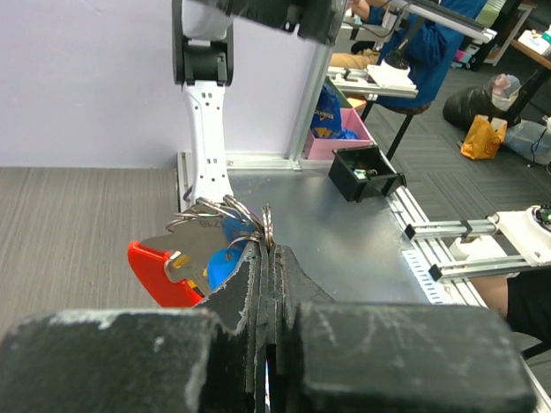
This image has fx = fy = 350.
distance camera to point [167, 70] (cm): 68.1
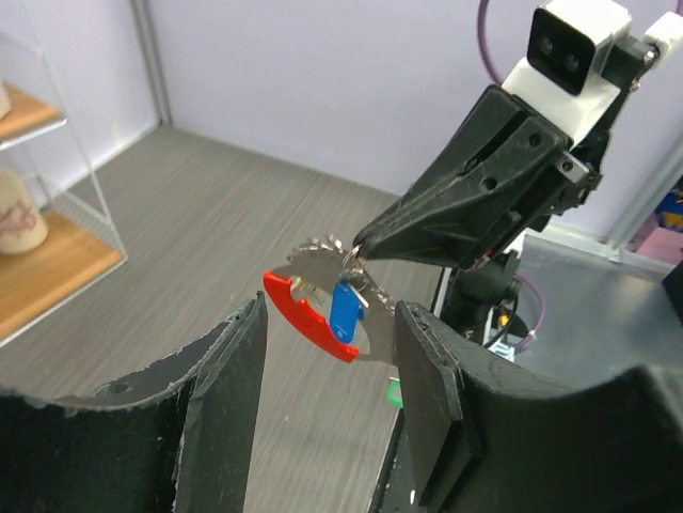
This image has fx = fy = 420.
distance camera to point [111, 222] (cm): 69.5
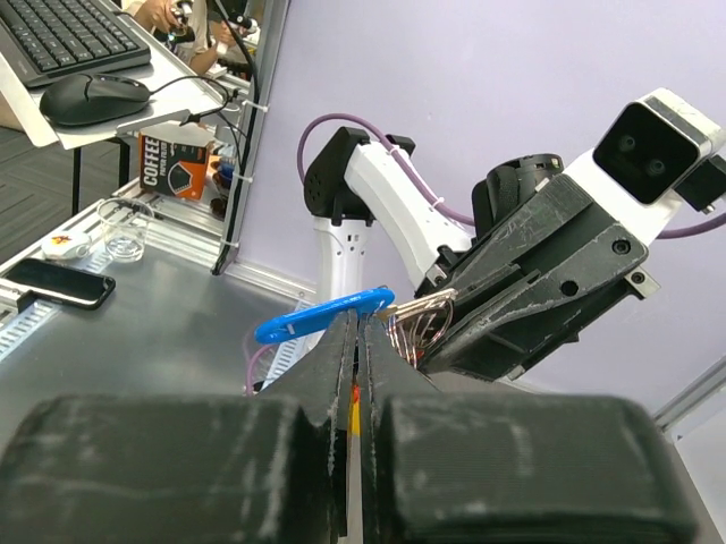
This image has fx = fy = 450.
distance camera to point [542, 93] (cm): 65.0
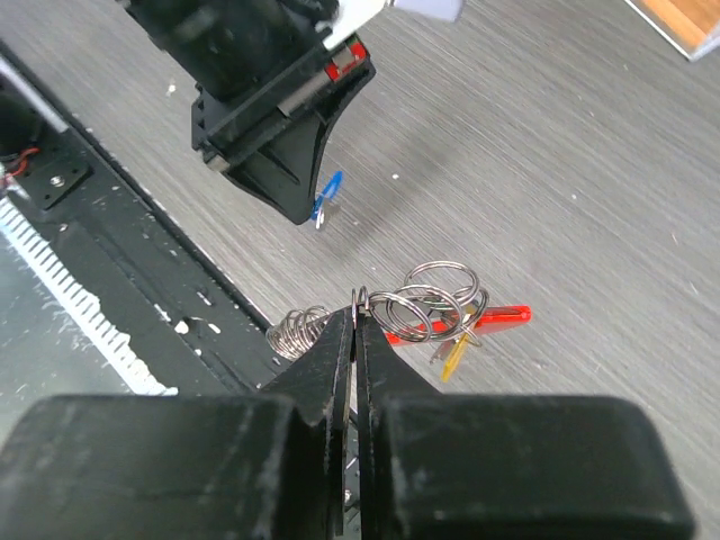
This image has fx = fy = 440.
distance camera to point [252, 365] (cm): 41.6
